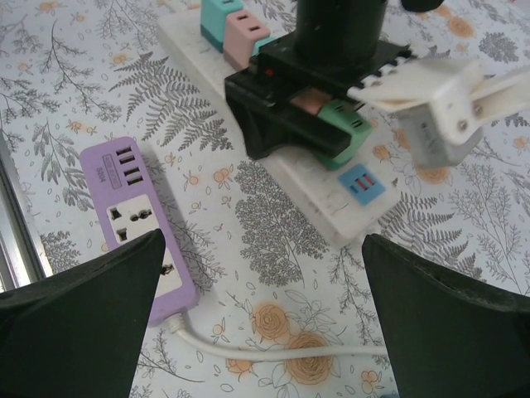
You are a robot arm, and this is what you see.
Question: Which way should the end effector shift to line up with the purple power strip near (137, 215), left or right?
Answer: Left.

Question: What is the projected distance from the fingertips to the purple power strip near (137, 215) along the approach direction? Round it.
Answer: 8 centimeters.

